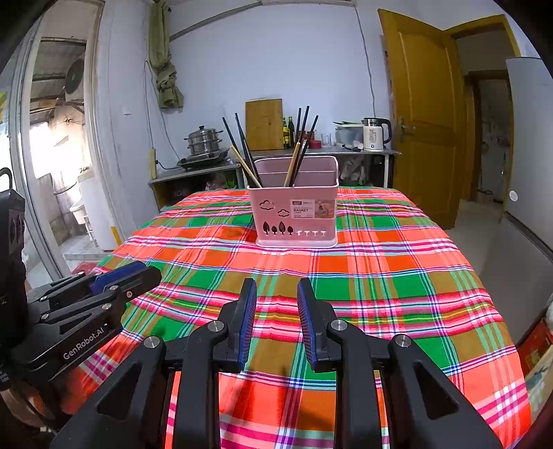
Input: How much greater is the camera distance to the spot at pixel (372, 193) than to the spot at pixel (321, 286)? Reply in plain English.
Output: The spot at pixel (372, 193) sits deeper in the scene than the spot at pixel (321, 286), by 12.3 inches.
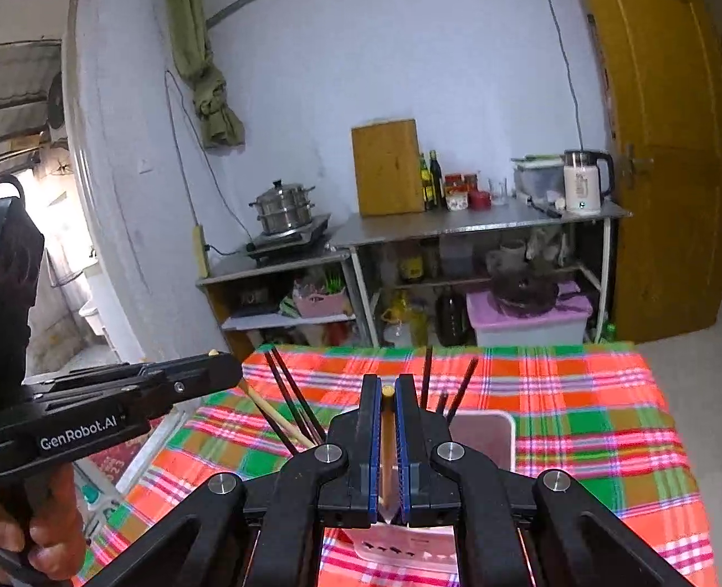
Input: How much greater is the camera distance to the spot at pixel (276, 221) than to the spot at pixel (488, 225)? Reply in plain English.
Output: The spot at pixel (276, 221) sits deeper in the scene than the spot at pixel (488, 225), by 11.4 inches.
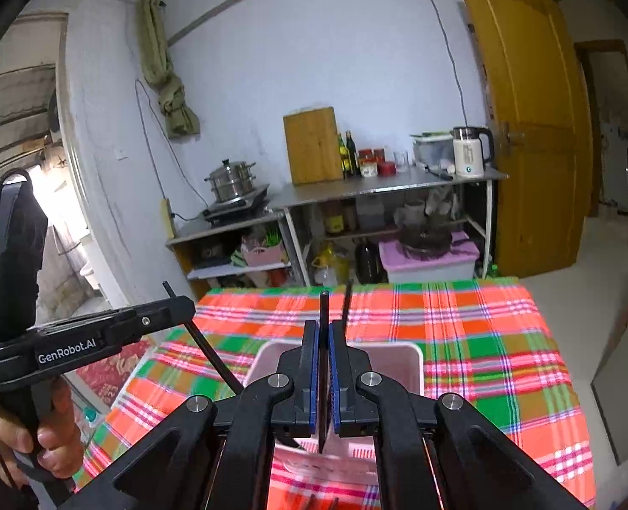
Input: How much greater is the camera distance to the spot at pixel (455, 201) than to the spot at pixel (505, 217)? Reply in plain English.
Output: The spot at pixel (455, 201) sits deeper in the scene than the spot at pixel (505, 217), by 9.6 inches.
